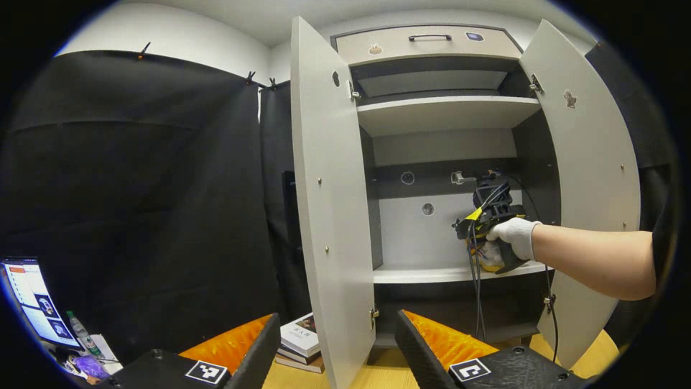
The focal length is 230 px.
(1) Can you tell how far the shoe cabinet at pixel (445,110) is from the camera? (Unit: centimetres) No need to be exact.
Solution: It's about 54 cm away.
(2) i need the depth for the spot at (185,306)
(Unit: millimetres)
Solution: Estimated at 643 mm.
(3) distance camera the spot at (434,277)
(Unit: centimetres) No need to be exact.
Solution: It's roughly 45 cm from the lens.
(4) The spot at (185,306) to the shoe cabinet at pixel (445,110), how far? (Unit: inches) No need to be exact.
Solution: I'd say 46 in.
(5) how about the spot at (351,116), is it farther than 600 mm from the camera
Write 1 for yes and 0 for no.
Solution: 0
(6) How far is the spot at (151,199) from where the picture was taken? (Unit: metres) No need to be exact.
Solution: 0.64 m or so.
